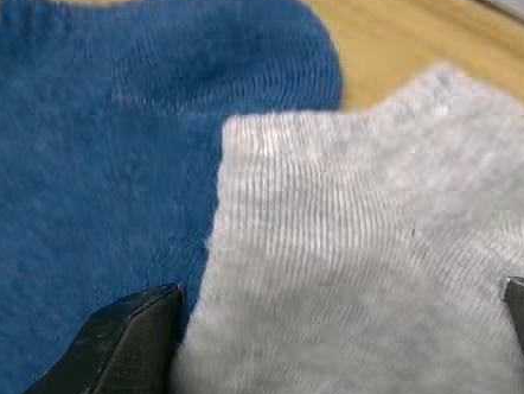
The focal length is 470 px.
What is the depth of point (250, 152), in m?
0.097
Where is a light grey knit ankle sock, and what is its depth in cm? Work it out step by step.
Pixel: (350, 379)
Edges: (203, 277), (518, 352)
Size in pixels = √((518 − 203)² + (352 − 277)²) = 324 px
Real size ≈ 6.6 cm
Depth = focal length × real size / size in pixels = 470 × 6.6 / 324 = 9.6 cm
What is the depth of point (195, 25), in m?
0.120
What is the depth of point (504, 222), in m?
0.106
